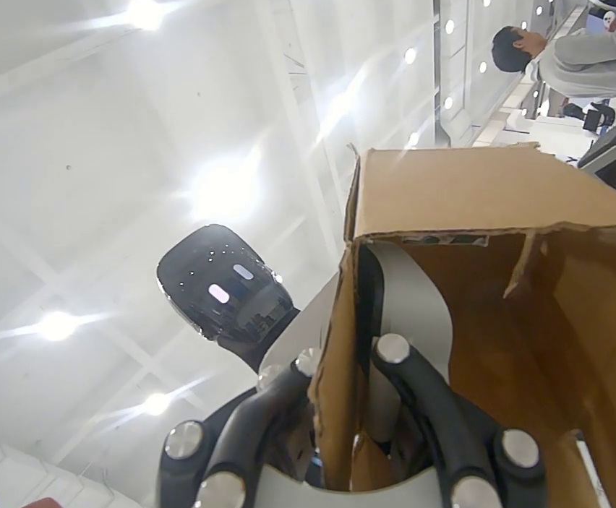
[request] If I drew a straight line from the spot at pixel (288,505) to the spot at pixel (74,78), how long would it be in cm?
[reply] 356
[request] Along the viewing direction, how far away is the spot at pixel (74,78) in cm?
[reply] 279
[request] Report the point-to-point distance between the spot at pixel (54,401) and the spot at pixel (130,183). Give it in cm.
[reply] 223
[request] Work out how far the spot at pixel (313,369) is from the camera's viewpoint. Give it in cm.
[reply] 9
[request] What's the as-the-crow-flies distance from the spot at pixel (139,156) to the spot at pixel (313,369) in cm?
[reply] 358
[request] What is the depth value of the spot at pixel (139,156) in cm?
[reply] 323
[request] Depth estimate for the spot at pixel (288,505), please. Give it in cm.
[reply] 6
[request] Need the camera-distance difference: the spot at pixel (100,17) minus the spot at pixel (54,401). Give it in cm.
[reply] -64
